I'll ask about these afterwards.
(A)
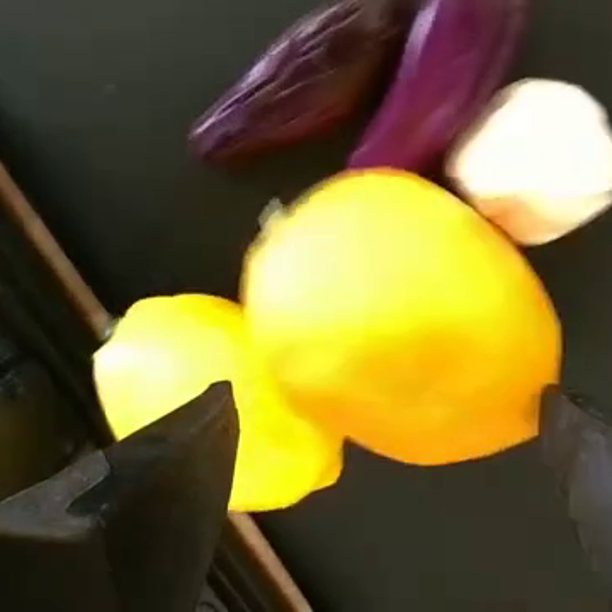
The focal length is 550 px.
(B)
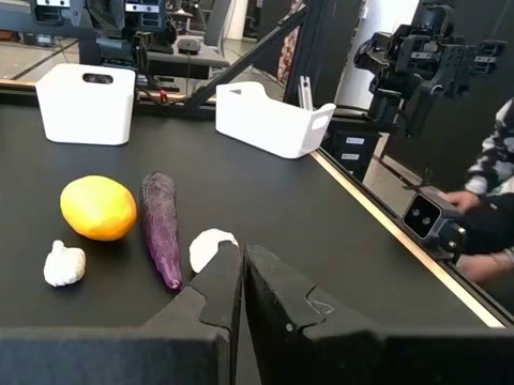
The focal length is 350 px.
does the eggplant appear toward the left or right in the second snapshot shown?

left

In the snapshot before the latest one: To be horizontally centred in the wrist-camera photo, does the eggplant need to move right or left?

left

